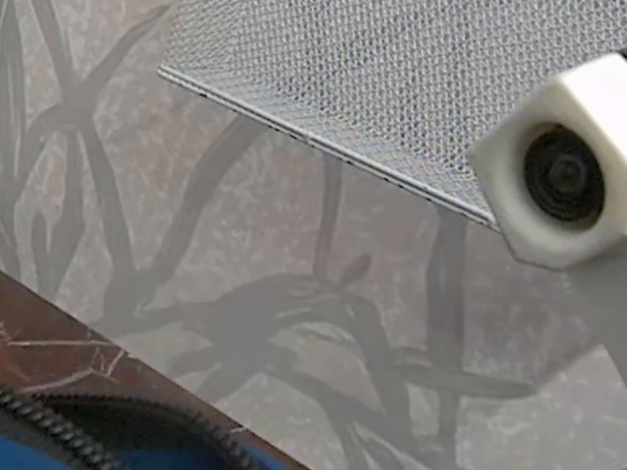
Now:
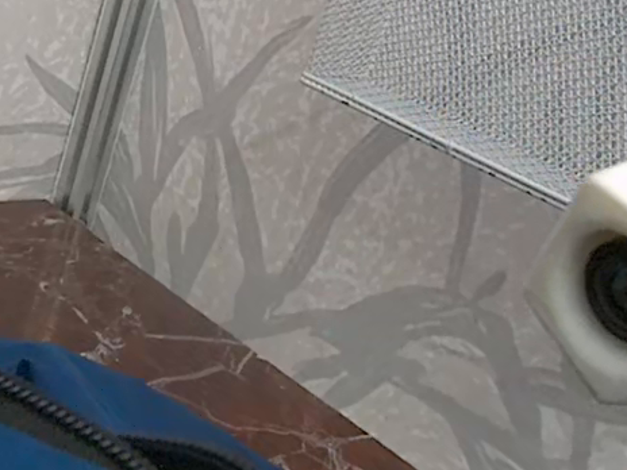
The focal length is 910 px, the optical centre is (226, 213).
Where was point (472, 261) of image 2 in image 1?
[337, 246]
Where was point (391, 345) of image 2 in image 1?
[263, 333]
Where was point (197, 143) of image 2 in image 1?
[58, 139]
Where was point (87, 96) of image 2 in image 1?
out of view
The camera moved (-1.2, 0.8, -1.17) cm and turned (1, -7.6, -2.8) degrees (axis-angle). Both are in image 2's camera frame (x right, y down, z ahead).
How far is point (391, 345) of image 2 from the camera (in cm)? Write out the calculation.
Match in image 1: (263, 333)
Lens distortion: small, but non-square pixels can throw off triangulation
Estimated depth ≈ 70.3 cm
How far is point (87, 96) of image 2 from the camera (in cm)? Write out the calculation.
Match in image 1: out of view, so can't triangulate
Estimated depth ≈ 85.3 cm
